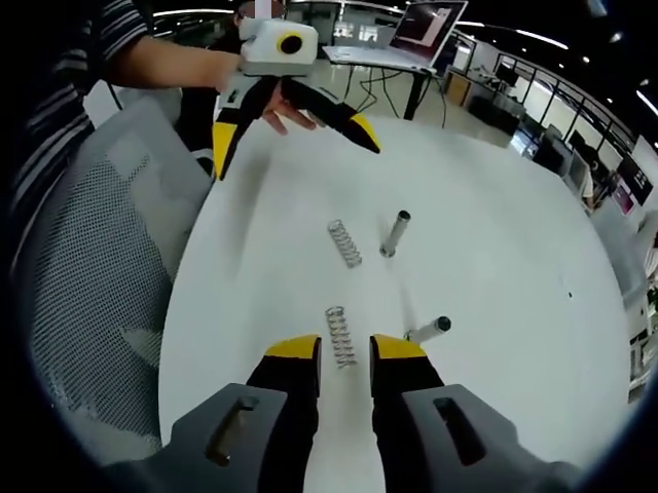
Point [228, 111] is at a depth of 0.140 metres.
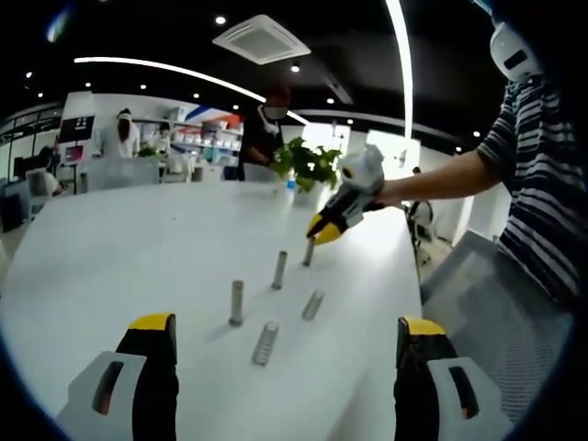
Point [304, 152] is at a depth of 0.897 metres.
